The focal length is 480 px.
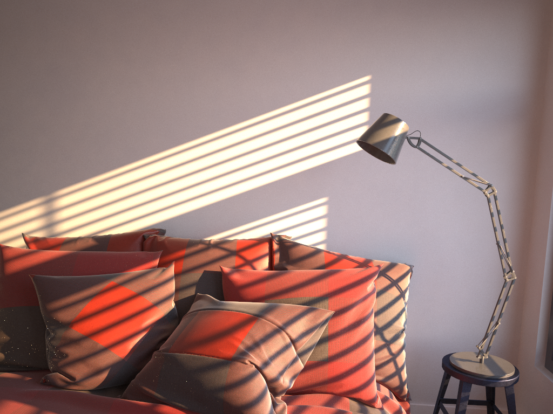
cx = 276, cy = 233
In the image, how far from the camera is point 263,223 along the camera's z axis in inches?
104

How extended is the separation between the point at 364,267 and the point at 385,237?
1.04 ft

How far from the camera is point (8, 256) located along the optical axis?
2.20 meters

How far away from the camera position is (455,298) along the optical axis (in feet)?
8.54

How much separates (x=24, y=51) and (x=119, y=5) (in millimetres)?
598

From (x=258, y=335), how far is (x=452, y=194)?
4.60 ft

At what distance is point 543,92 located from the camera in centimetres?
243

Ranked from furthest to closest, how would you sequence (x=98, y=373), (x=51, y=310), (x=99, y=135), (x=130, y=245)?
(x=99, y=135)
(x=130, y=245)
(x=51, y=310)
(x=98, y=373)

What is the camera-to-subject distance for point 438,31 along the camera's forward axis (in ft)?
8.00

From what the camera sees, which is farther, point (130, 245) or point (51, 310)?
point (130, 245)

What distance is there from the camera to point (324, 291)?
204cm

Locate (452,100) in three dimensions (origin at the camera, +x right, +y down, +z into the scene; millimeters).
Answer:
(910, -689, 2477)

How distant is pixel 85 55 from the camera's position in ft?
8.55

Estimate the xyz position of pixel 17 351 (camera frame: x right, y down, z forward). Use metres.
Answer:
(-1.08, 0.49, 1.99)

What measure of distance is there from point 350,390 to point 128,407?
0.81 metres

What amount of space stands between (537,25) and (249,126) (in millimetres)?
1534

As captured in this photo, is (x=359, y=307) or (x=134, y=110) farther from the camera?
(x=134, y=110)

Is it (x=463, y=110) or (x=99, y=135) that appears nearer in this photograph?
(x=463, y=110)

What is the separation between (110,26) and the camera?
2.57 m

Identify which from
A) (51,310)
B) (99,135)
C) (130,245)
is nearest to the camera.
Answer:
(51,310)

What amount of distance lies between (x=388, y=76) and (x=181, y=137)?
3.76ft

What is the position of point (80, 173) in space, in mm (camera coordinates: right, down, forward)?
(-1102, -335, 2692)

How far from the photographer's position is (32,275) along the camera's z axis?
6.63 feet
